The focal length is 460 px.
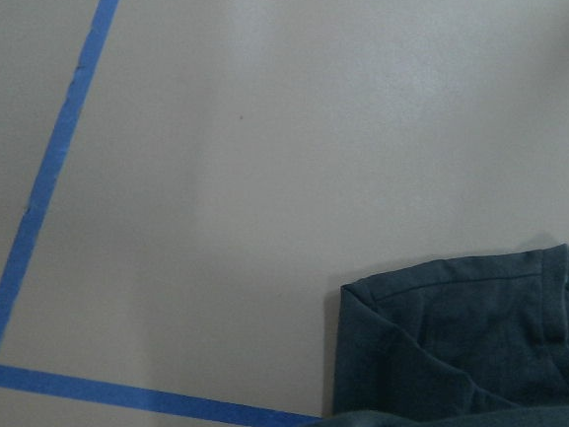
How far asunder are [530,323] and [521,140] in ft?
0.408

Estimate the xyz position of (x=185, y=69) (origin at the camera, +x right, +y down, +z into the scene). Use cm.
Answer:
(-5.8, -8.5, 27.1)

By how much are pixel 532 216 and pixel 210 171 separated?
21.3 centimetres

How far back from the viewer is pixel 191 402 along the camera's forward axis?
0.234 m

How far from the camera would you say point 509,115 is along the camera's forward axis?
31.7 centimetres

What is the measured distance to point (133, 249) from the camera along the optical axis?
244 millimetres

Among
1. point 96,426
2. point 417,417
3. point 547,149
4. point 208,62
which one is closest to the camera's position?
point 96,426

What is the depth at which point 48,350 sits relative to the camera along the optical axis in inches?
8.86

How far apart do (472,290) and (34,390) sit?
0.245 m

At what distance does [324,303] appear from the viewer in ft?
0.856

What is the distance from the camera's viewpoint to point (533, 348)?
0.917 ft

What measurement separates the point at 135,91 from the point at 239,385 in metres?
0.172

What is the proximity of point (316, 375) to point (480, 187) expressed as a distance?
0.161m

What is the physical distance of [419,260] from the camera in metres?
0.279

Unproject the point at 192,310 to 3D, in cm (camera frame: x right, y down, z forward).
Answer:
(-4.9, 5.1, 24.4)

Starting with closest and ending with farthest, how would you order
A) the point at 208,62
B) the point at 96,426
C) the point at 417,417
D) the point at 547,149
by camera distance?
1. the point at 96,426
2. the point at 417,417
3. the point at 208,62
4. the point at 547,149

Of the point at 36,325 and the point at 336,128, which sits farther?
the point at 336,128

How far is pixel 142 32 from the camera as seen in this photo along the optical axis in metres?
0.270

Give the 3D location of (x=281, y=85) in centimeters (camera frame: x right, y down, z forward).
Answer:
(-0.2, -7.9, 28.3)

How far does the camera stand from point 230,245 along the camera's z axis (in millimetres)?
255

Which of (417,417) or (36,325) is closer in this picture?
(36,325)

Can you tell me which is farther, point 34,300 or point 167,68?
point 167,68

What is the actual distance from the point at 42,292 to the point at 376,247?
18.2 centimetres
